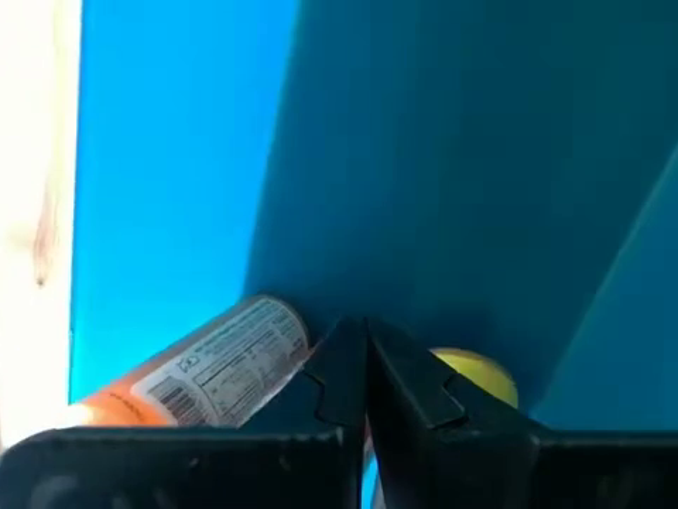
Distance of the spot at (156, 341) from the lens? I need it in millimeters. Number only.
200
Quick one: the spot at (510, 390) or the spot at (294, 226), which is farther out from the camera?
spot at (294, 226)
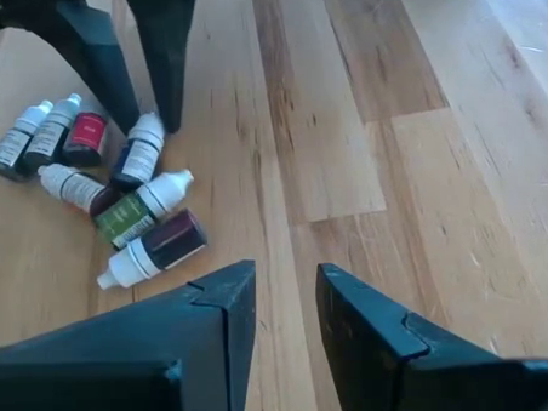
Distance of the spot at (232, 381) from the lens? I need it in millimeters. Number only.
65
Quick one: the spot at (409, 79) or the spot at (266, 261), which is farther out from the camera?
spot at (409, 79)
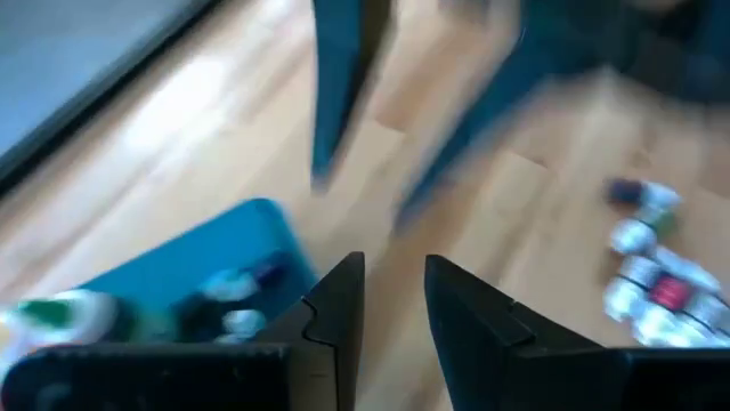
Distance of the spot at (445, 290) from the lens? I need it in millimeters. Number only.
85
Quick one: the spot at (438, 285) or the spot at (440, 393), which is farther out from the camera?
spot at (440, 393)
